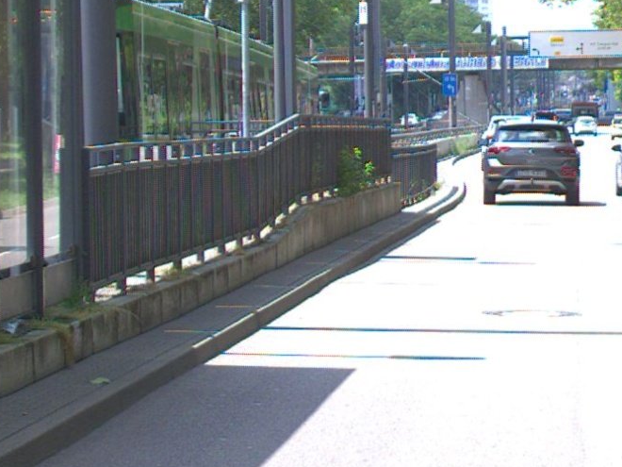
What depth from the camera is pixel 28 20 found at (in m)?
17.0

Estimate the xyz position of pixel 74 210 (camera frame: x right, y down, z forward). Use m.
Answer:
(-1.33, -0.13, 18.29)

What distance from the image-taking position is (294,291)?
84.3 feet

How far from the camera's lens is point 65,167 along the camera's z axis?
1799 centimetres

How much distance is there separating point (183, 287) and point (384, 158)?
66.8ft

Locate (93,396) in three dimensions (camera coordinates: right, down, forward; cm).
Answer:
(-107, 80, 1610)

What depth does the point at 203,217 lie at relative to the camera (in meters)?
23.6

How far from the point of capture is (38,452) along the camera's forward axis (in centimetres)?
1341

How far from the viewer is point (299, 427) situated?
15889 mm

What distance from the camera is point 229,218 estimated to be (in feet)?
82.4

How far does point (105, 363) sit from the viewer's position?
18019 millimetres

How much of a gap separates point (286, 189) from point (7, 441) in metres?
15.6

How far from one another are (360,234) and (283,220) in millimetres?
6899

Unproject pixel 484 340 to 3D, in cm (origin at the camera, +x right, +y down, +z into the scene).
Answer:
(118, 72, 2198)

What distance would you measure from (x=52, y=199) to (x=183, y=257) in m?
4.47

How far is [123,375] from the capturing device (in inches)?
684

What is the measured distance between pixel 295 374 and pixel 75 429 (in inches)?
188
